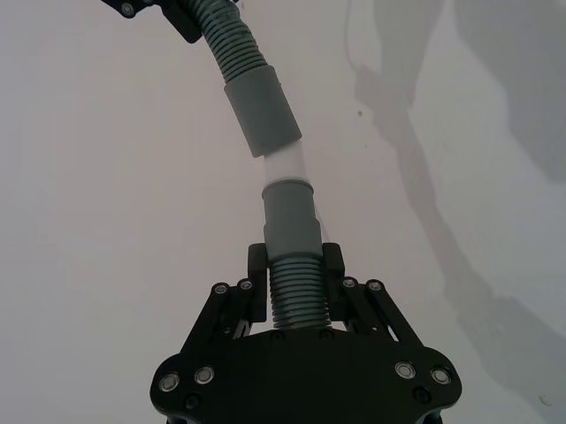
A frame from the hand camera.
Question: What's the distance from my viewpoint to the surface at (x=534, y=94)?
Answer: 150 mm

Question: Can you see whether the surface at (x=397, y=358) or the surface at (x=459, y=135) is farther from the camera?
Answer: The surface at (x=459, y=135)

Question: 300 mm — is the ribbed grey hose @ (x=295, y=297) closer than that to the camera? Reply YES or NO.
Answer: YES

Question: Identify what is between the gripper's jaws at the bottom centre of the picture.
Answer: A grey ribbed hose with a smooth cuff

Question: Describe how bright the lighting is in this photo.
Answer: The lighting is rather dim and muted.

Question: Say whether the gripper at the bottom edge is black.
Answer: Yes, it is black.

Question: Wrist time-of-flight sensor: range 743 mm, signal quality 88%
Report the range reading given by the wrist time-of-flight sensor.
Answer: 743 mm

